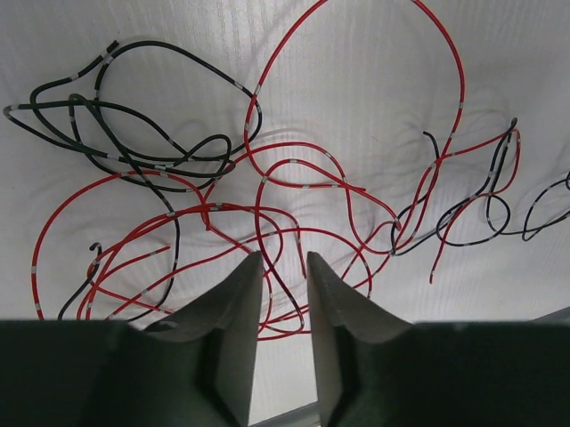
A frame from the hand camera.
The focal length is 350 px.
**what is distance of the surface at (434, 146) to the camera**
About 17.2 centimeters

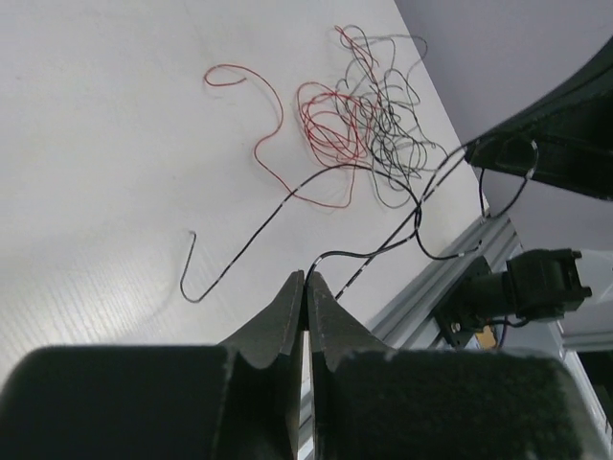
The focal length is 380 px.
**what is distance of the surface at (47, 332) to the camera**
About 22.7 centimeters

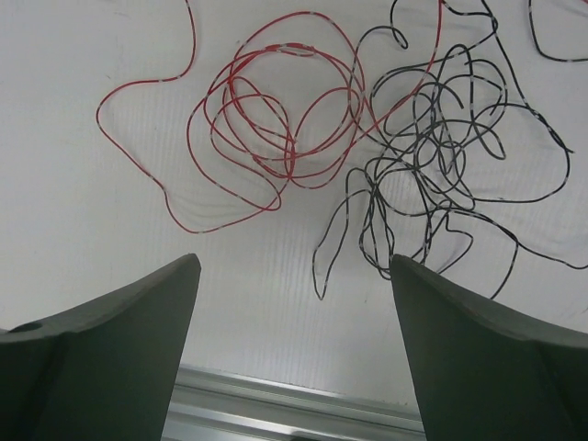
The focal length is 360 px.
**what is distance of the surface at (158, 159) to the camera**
About 26.8 centimeters

